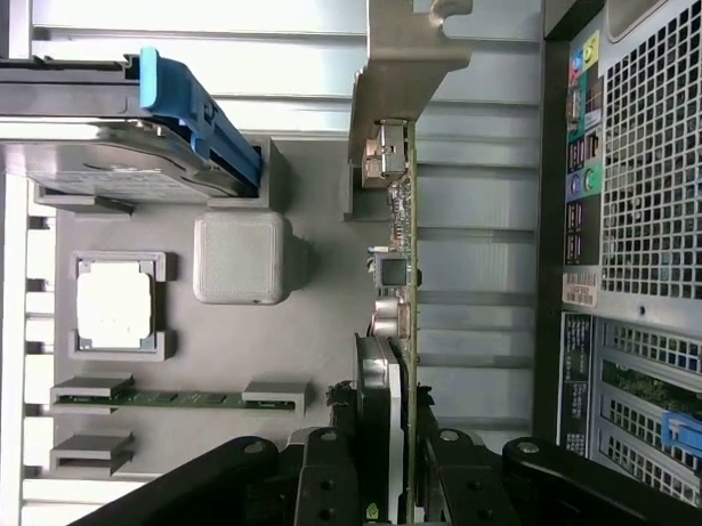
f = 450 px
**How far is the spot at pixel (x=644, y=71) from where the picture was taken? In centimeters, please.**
Around 19.6 centimeters

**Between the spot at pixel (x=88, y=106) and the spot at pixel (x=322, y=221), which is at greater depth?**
The spot at pixel (x=322, y=221)

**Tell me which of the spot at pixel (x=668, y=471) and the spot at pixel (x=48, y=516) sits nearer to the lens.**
The spot at pixel (x=668, y=471)

